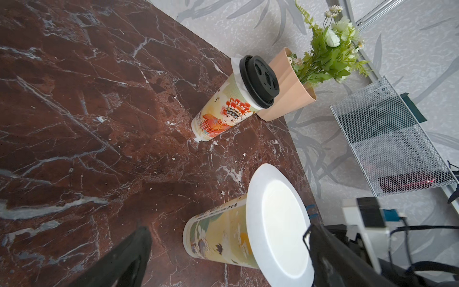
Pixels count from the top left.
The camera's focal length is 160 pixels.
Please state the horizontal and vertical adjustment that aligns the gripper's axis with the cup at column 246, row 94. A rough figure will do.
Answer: Go 3 cm right and 4 cm up.
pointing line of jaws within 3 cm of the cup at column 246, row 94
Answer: no
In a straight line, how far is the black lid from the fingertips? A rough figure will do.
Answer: roughly 22 cm
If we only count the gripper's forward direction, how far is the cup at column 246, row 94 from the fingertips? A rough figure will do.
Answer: Around 20 cm forward.
